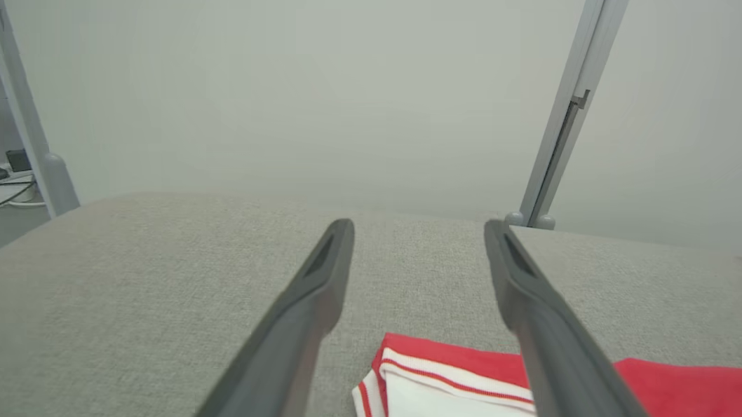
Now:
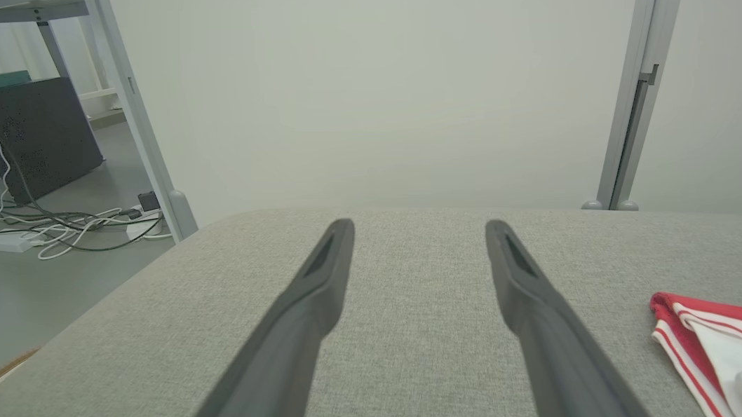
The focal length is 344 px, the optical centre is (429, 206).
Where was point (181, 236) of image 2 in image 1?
[57, 210]
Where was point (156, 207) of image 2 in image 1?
[27, 168]
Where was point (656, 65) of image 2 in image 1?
[588, 91]
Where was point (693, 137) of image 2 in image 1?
[611, 163]
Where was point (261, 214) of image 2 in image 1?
[150, 200]
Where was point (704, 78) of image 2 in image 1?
[628, 109]
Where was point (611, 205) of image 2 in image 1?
[532, 219]
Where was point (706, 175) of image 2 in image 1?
[618, 198]
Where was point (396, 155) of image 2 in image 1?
[324, 144]
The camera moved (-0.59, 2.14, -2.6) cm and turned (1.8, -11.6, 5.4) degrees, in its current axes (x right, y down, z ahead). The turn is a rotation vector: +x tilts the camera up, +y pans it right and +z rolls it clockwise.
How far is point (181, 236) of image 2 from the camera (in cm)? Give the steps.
Match in image 1: (57, 210)
Lens distortion: too large to triangulate
Depth by eye: about 93.1 cm
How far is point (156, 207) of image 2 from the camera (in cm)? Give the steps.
Match in image 1: (27, 168)
Lens distortion: too large to triangulate
Depth by eye: about 119.9 cm
